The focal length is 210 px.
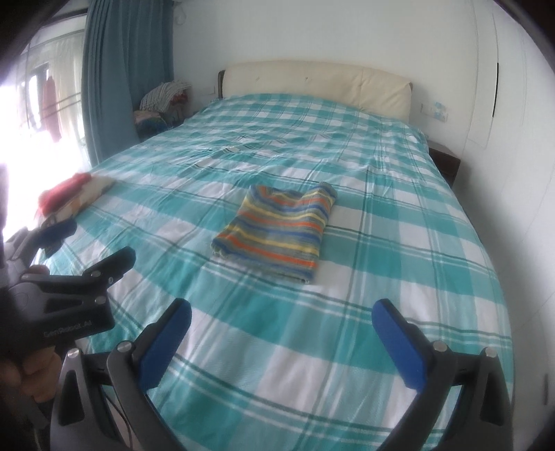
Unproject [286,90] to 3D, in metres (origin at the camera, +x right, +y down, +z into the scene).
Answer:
(0.054, -1.174, 1.407)

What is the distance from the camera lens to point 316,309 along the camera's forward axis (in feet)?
0.99

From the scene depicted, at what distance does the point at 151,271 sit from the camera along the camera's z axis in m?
0.35

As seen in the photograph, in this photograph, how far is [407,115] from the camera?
1.24m

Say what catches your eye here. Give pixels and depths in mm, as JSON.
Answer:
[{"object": "dark nightstand", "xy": [446, 163], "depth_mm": 1170}]

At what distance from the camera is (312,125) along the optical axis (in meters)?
1.19

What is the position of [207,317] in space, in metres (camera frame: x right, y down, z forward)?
(-0.107, 0.116, 0.287)

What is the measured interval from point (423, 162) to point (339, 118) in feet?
2.19

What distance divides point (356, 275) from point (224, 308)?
22.2 cm

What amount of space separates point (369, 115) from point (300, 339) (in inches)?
59.72

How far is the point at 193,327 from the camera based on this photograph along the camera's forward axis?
0.27 meters

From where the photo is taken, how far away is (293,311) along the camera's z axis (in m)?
0.30

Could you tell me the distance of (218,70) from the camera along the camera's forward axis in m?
1.60

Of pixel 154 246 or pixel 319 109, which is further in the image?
pixel 319 109

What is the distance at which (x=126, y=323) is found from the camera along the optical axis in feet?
0.87

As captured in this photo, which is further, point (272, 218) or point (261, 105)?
point (261, 105)

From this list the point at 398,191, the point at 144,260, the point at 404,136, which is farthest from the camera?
the point at 404,136

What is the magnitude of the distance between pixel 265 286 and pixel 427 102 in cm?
195.5
